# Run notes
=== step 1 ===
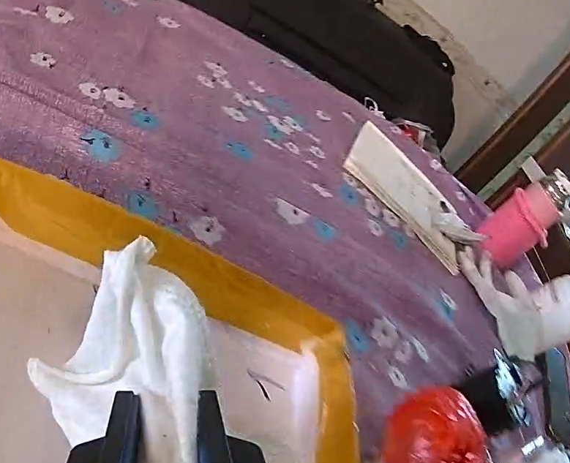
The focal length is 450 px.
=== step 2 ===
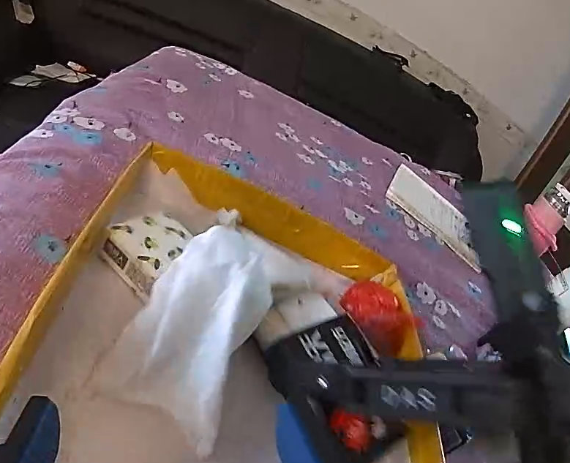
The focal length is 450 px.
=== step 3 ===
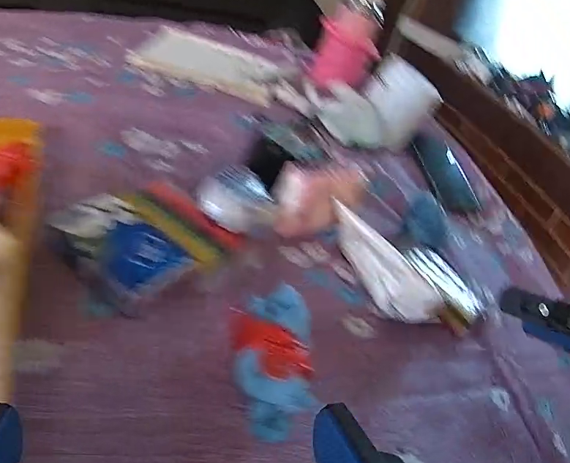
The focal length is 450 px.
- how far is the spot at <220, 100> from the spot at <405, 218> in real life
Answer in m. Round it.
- 0.26 m
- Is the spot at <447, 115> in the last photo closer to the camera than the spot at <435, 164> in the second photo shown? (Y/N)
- Y
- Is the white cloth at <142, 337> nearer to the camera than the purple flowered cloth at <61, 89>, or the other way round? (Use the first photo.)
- the white cloth
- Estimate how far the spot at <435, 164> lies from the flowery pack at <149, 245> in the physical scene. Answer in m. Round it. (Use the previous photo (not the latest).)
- 1.68 m
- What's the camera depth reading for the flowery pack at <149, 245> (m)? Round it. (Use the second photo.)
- 0.26 m
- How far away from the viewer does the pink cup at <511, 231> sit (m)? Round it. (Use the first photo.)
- 0.64 m
